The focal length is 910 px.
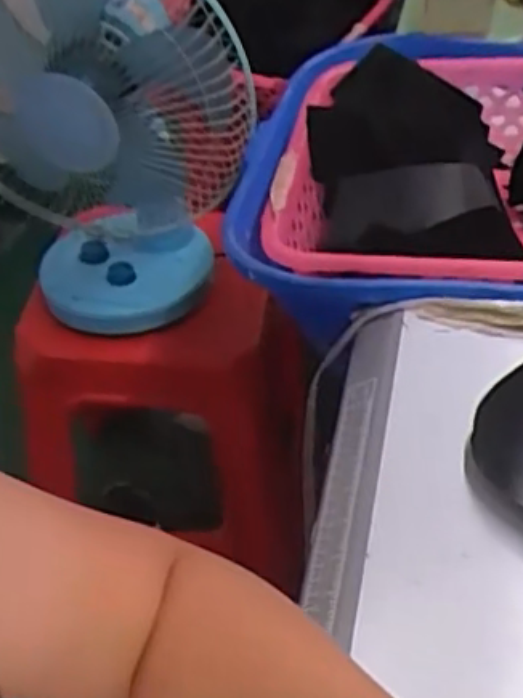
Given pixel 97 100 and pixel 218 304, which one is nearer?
pixel 97 100

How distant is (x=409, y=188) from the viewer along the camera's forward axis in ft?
2.630

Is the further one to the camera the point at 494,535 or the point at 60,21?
the point at 60,21

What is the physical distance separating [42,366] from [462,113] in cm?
56.5

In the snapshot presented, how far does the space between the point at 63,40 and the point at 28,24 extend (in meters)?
0.043

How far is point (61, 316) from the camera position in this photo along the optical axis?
1071 millimetres

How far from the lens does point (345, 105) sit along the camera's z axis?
0.854m

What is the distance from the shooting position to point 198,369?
104.9 centimetres

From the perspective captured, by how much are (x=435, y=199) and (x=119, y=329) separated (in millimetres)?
428

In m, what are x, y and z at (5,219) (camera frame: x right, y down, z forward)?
(-0.525, -0.266, 1.903)

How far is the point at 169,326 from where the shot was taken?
1090mm

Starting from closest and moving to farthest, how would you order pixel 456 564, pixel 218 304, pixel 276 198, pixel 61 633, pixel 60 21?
pixel 61 633
pixel 456 564
pixel 276 198
pixel 60 21
pixel 218 304

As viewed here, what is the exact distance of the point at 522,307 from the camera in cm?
66.1

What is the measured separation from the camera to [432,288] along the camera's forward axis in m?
0.680

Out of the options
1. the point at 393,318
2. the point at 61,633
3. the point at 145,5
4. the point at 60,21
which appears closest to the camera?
the point at 61,633

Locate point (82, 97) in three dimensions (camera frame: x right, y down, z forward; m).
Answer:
(-0.161, -0.227, 0.837)

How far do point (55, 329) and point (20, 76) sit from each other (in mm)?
314

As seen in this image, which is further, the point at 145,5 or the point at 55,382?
the point at 55,382

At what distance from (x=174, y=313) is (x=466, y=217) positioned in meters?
0.440

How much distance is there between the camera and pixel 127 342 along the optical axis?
1062mm

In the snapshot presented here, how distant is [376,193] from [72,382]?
1.557 ft

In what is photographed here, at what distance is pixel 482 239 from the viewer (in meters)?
0.751

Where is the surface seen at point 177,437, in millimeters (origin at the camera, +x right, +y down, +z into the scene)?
(-161, 170, 1738)
